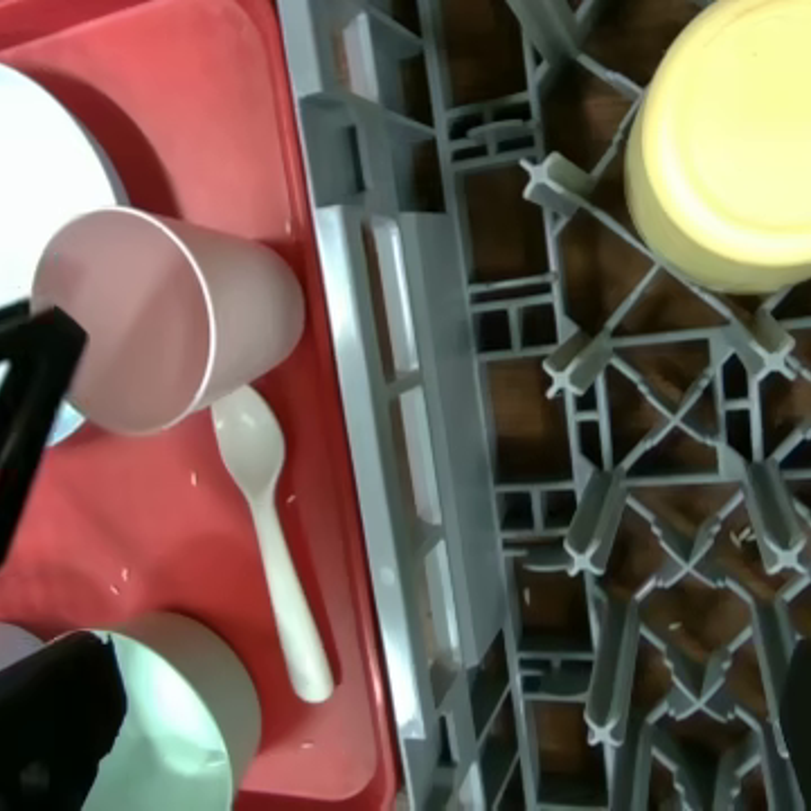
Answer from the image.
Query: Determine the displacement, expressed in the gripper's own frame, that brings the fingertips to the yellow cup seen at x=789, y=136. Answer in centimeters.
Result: 6.7 cm right / 6.0 cm up / 8.0 cm forward
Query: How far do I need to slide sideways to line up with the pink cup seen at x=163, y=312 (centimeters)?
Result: 10.4 cm left
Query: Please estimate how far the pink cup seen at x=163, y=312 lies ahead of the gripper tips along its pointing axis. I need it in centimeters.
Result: About 18.4 cm
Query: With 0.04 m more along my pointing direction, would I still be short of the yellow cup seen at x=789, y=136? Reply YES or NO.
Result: YES
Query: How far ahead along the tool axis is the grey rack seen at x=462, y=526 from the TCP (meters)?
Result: About 0.145 m
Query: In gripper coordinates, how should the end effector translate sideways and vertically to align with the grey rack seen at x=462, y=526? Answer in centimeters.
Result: 0.6 cm right / 7.5 cm down
